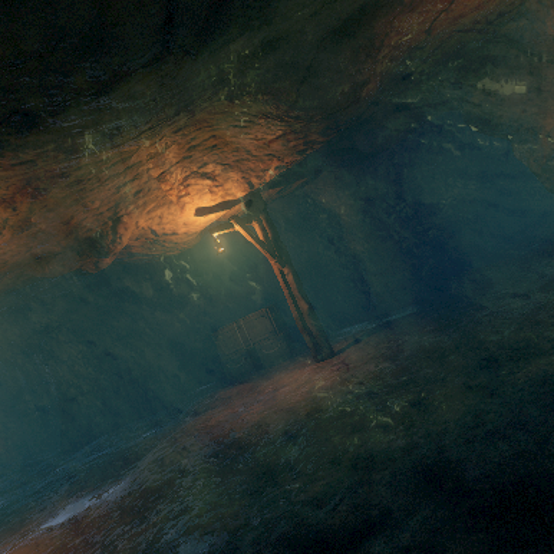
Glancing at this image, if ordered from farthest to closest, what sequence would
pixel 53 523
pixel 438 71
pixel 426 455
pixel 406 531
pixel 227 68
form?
pixel 438 71 → pixel 53 523 → pixel 227 68 → pixel 426 455 → pixel 406 531

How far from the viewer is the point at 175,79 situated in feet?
16.3

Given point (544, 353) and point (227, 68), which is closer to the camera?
point (227, 68)

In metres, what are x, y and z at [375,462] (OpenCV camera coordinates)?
(1.03, 1.95, 5.26)

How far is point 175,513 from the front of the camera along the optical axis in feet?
20.5

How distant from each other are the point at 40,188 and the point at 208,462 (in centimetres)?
544

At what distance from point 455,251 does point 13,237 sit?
13642mm

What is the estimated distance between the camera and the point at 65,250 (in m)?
10.6

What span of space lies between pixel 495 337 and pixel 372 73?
4.62m

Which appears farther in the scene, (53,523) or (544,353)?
(53,523)

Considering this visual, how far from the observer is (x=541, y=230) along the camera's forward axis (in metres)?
17.1

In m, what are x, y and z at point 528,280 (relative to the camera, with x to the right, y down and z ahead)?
(5.56, 0.01, 10.60)

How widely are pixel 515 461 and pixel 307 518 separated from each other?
1.97 meters

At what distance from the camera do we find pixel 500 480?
3966 millimetres

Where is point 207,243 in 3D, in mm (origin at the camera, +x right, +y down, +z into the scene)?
(-2791, -1404, 18009)

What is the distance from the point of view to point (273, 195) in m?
13.9

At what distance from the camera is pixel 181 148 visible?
883 cm

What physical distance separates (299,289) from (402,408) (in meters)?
6.02

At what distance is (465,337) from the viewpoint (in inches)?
320

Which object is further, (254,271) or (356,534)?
(254,271)

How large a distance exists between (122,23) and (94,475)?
32.4ft

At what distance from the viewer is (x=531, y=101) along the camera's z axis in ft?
33.5

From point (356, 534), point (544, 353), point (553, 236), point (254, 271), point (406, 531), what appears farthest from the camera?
point (254, 271)
